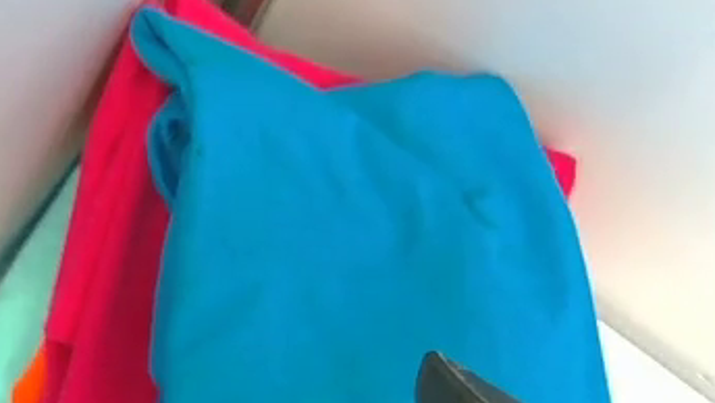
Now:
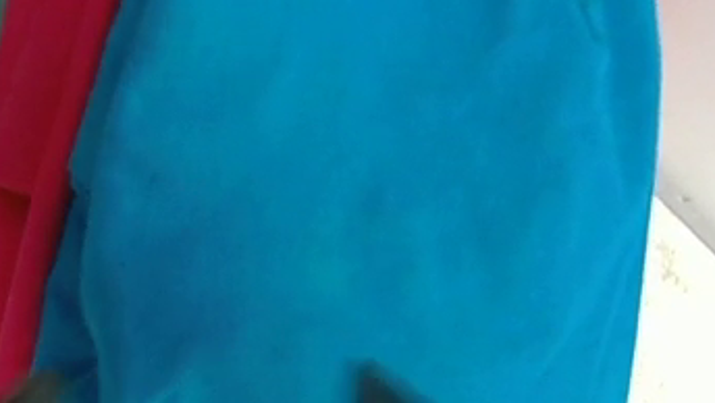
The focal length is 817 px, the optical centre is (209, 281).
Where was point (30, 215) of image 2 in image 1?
[65, 358]
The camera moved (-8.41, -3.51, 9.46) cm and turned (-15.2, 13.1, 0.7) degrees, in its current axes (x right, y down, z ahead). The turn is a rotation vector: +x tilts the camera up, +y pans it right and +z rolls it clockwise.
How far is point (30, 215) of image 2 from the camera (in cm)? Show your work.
Match in image 1: (65, 358)
Lens distortion: small
Without the rotation = (65, 358) rotated by (15.2, -13.1, -0.7) degrees = (-143, 140)
Parallax in x = -143 − 30 = -173 px
Pixels from centre = -143 − 209 = -352 px
Depth = (focal length × move right − pixels from centre × move ahead) / parallax = (817 × (-8.41) − (-352) × 9.46) / (-173) = (-6870.97 − (-3329.92)) / (-173) = -3541.05 / (-173) = 20.5 cm
